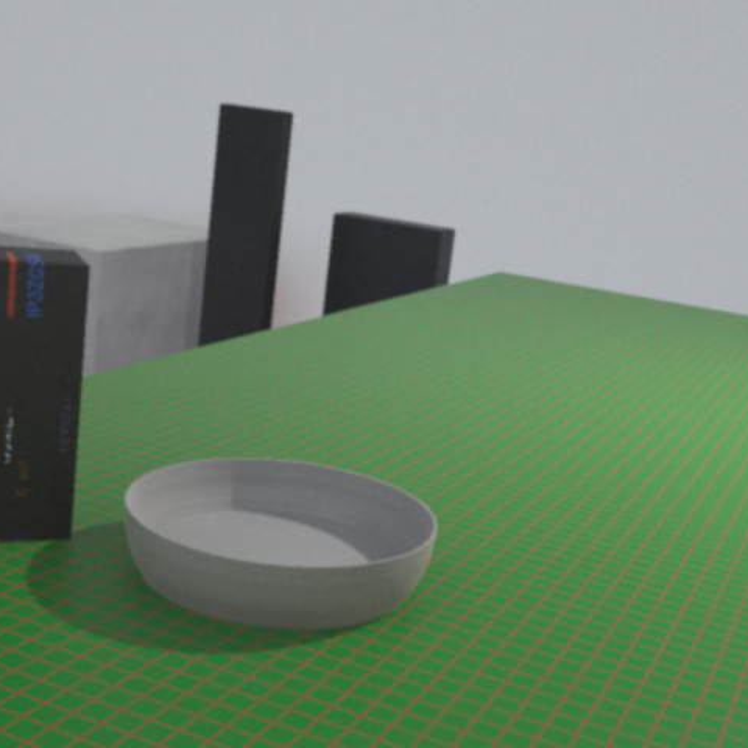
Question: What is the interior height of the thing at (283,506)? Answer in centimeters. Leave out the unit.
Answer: 2.4

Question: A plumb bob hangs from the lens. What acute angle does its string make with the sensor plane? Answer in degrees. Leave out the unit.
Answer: 13

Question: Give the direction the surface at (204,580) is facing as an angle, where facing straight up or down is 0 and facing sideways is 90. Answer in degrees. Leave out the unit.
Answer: 79

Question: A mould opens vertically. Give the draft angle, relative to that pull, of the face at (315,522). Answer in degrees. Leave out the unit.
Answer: 88

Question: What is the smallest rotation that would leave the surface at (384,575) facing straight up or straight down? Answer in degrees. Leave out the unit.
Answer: 85

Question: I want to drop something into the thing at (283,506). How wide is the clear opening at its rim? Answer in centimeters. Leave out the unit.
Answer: 13.3

